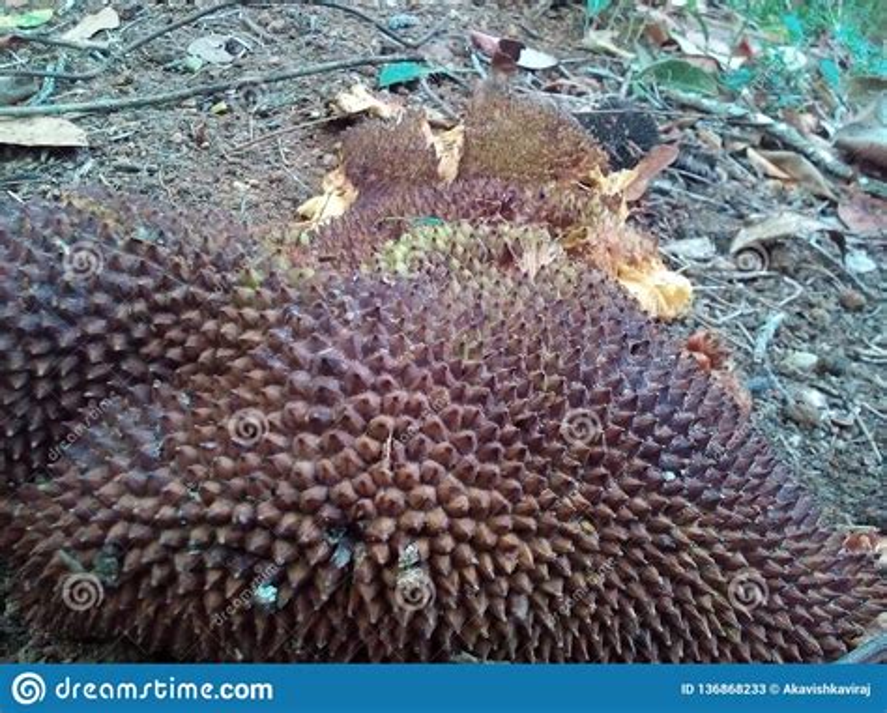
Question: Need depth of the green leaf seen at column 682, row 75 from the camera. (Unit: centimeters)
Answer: 153 cm.

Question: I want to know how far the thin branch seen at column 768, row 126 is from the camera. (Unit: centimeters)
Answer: 151 cm.

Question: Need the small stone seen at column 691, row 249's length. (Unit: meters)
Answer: 0.04 m.

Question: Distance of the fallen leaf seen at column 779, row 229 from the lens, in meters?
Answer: 1.36 m.

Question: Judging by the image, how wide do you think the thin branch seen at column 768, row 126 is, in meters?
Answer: 0.01 m.

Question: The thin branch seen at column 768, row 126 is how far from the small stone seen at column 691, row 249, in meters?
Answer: 0.20 m.

